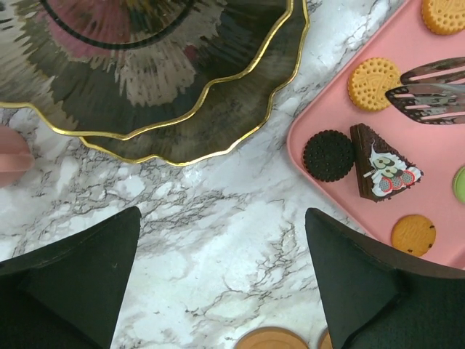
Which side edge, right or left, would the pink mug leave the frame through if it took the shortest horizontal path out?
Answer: left
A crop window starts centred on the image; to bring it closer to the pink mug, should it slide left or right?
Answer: left
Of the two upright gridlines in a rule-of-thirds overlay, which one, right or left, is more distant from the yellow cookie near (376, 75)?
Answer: left
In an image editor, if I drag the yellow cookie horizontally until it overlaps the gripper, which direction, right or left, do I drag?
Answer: left
